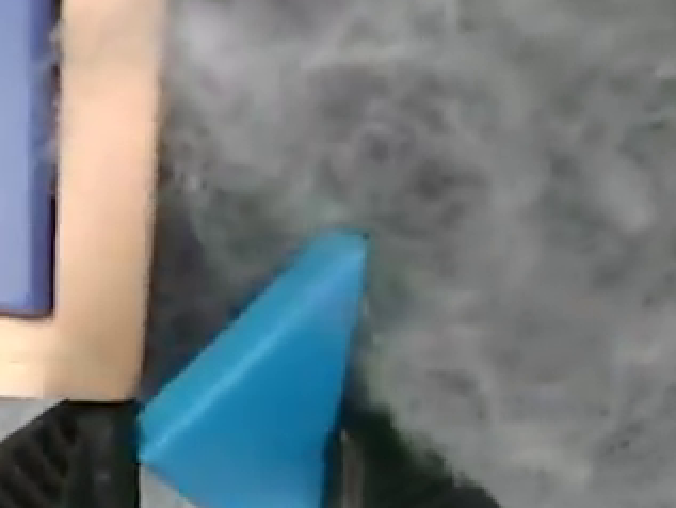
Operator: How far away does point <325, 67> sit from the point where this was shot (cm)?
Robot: The distance between the lens and point <325, 67> is 10.4 centimetres.
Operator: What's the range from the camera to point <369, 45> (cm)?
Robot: Point <369, 45> is at a depth of 10.4 centimetres.
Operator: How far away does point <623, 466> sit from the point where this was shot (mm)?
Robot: From where the picture was taken, point <623, 466> is about 124 millimetres away.
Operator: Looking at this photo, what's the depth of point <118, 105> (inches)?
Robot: Point <118, 105> is at a depth of 3.8 inches.
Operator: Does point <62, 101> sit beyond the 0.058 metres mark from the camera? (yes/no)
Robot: Yes
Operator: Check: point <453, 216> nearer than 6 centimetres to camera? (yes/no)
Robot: No
